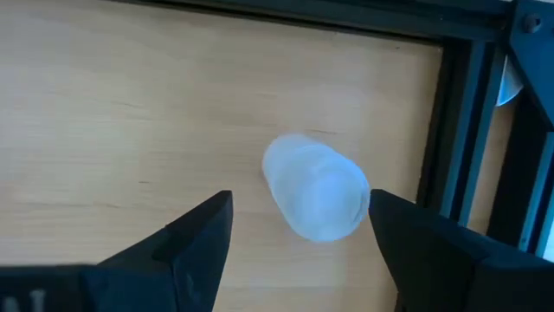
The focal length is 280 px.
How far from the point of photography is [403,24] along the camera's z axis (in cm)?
13.2

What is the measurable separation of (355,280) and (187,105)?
0.14m

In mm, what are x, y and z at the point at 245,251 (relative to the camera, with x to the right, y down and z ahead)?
(-18, 56, 159)

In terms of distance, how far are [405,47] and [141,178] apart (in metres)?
0.16

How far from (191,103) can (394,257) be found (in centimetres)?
11.2

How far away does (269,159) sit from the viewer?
0.481ft

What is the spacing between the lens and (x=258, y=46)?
0.14 metres

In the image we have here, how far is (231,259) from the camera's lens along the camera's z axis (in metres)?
0.16

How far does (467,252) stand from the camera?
0.06 meters

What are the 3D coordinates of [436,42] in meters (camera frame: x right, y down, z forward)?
(0.085, -0.059, 0.148)

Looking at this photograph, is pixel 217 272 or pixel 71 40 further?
pixel 71 40

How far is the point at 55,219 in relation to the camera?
14.2cm

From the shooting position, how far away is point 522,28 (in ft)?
0.43

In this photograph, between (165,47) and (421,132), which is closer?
(165,47)

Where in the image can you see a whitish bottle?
(316, 187)

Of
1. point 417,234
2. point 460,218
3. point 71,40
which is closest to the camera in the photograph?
point 417,234

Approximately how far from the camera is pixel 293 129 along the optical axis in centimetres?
15.0

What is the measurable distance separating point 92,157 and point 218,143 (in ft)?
0.21
